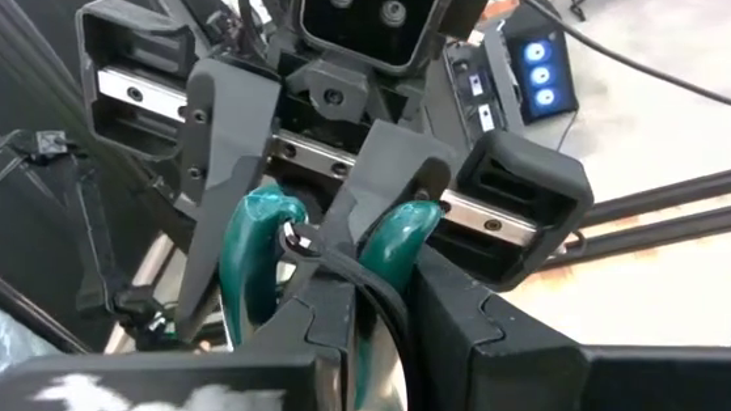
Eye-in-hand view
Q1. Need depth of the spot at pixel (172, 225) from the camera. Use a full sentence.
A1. From the lens, the spot at pixel (172, 225) is about 0.53m away.

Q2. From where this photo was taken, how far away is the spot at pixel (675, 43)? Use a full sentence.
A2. The spot at pixel (675, 43) is at a depth of 2.10m.

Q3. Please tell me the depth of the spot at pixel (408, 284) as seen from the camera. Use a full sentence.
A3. The spot at pixel (408, 284) lies at roughly 0.09m from the camera.

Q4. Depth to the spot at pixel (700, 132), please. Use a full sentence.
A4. In this image, the depth of the spot at pixel (700, 132) is roughly 1.63m.

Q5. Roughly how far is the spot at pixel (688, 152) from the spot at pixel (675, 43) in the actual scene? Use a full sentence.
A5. The actual distance between the spot at pixel (688, 152) and the spot at pixel (675, 43) is close to 0.85m.

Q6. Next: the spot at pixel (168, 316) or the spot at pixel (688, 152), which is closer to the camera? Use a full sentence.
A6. Of the spot at pixel (168, 316) and the spot at pixel (688, 152), the one in front from the camera's view is the spot at pixel (168, 316).

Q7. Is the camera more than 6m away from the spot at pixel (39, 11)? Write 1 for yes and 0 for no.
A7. 0

